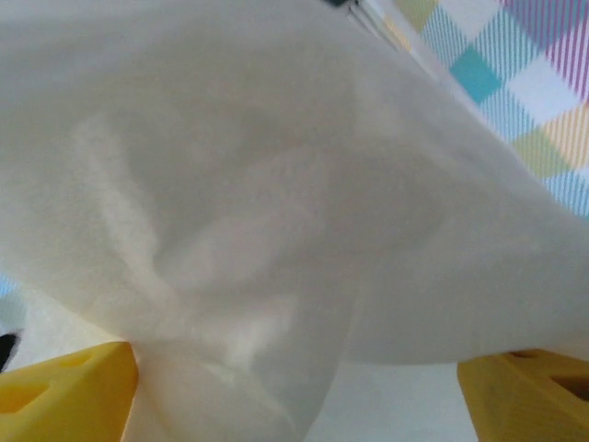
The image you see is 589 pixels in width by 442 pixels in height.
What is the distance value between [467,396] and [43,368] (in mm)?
98

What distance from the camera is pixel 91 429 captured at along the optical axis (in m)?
0.075

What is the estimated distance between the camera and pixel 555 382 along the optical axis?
0.067 metres

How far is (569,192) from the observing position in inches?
23.54

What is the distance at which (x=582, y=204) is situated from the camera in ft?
1.932

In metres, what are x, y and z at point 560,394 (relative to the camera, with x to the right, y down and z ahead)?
(0.047, 0.030, 0.063)

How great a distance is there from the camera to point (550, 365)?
0.239ft

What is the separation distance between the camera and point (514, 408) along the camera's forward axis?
7.2 cm

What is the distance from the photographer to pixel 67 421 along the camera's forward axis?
67 millimetres

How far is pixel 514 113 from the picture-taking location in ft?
1.962

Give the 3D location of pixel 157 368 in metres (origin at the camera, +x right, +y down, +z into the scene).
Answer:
(-0.040, 0.044, 0.108)

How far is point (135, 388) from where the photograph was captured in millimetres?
95

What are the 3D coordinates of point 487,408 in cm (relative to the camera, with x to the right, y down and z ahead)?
(4.5, 4.2, 8.2)
